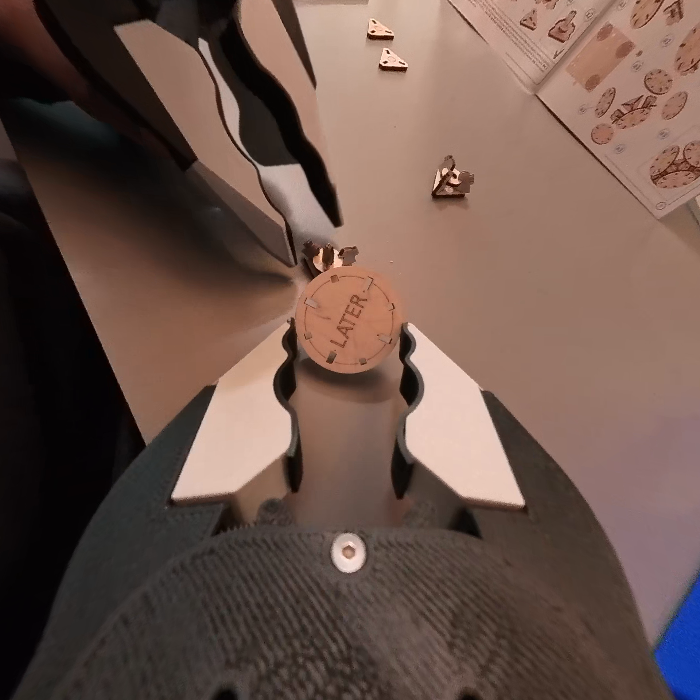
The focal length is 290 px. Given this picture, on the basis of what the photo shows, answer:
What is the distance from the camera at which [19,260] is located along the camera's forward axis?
14.7 cm

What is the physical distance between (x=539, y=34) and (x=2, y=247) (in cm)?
47.9

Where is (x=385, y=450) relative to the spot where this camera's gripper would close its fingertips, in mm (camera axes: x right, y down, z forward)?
(19, 67, 0)

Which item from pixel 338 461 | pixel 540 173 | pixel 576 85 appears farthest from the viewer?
pixel 576 85

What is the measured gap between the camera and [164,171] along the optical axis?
183mm

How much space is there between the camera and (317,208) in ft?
0.652

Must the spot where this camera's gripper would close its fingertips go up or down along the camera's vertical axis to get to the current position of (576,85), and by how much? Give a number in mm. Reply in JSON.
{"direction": "up", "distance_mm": 245}

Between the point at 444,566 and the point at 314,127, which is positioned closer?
the point at 444,566

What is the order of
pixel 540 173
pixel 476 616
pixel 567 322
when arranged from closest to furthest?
1. pixel 476 616
2. pixel 567 322
3. pixel 540 173

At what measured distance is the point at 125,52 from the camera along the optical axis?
0.099m

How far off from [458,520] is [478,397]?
1.41 inches

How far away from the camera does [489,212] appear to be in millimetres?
234

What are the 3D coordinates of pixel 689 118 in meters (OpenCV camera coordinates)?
(0.288, -0.197, 0.250)

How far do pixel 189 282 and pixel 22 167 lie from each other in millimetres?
116

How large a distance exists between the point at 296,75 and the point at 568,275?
226 mm

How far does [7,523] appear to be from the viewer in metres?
0.110

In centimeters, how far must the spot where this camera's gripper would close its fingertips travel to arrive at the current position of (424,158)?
17.8

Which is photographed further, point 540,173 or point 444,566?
point 540,173

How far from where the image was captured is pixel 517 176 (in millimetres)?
257

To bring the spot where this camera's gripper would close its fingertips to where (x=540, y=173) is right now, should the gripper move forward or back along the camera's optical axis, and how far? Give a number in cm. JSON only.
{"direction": "forward", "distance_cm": 11.4}

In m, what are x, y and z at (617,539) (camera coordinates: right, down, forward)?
(0.148, 0.105, 0.162)

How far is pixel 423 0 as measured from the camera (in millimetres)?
332

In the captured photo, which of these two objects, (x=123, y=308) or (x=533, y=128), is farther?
(x=533, y=128)

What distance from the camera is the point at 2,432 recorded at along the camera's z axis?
0.116m

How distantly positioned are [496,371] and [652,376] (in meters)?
0.128

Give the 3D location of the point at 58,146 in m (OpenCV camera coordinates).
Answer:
(-0.172, -0.120, 0.173)

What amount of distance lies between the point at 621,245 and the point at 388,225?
0.214 m
